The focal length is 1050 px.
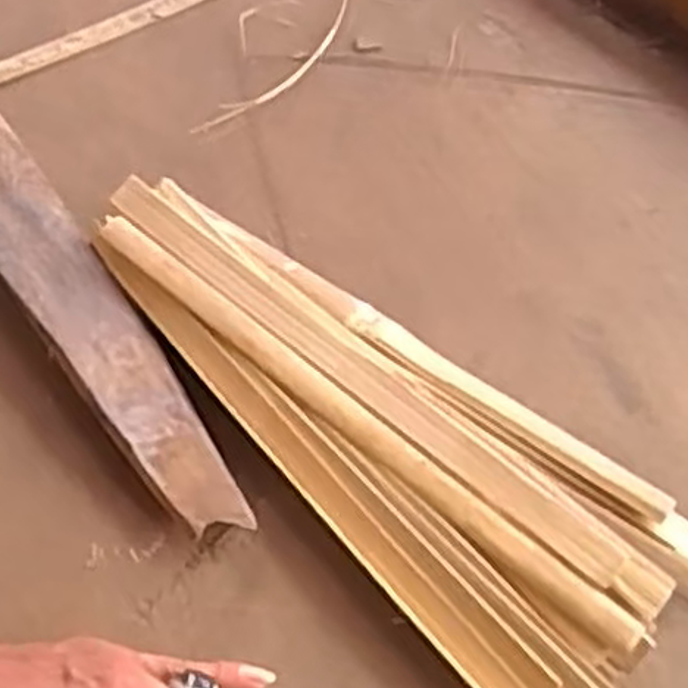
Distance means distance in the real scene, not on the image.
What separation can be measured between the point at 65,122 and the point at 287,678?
0.381m

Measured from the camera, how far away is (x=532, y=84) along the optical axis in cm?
69.6

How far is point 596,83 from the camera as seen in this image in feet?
2.282

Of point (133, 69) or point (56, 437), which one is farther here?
point (133, 69)

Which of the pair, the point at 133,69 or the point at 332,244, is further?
the point at 133,69

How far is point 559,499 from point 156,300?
9.32 inches

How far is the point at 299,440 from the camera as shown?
538 mm

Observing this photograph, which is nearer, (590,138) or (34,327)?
(34,327)

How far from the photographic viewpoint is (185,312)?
0.568 metres

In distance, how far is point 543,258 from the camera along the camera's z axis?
61.5 cm

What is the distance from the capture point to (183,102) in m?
0.688

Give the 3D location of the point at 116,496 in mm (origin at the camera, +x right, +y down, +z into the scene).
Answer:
(-116, 77, 540)

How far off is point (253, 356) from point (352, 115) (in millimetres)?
205

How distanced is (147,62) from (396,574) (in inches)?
15.73

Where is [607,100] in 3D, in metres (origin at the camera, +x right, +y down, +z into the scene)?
(0.175, -0.161, 0.685)

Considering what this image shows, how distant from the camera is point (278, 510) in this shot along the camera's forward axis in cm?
53.4

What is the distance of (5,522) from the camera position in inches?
21.34

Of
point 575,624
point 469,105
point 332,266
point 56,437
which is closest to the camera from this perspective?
point 575,624

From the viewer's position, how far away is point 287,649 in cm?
51.1

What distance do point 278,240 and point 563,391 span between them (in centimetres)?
18.9

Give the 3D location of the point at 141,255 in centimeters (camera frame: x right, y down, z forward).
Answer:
(-11.4, -5.0, 58.4)

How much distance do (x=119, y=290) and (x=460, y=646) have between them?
258 mm

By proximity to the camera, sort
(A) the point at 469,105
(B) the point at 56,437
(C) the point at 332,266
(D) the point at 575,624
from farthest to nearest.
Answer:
(A) the point at 469,105, (C) the point at 332,266, (B) the point at 56,437, (D) the point at 575,624
